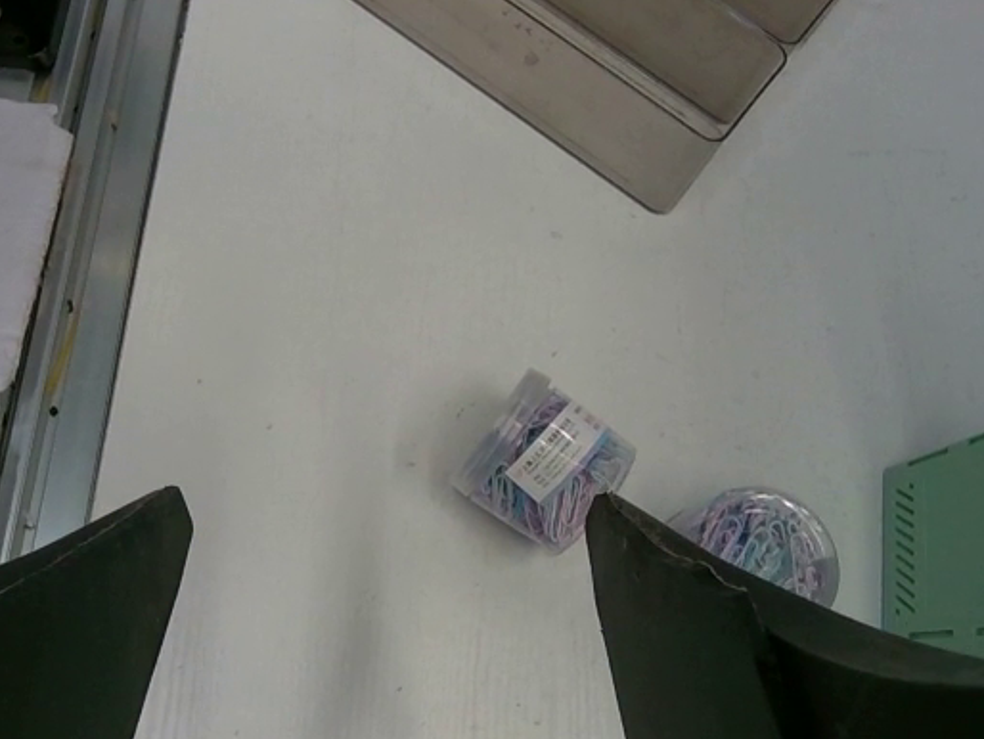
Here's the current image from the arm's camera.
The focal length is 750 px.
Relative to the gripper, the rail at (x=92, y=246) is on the left.
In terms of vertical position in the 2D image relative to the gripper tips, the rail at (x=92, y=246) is further up.
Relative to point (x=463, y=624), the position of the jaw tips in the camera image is higher.
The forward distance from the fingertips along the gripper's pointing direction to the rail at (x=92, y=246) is 21.2 cm.
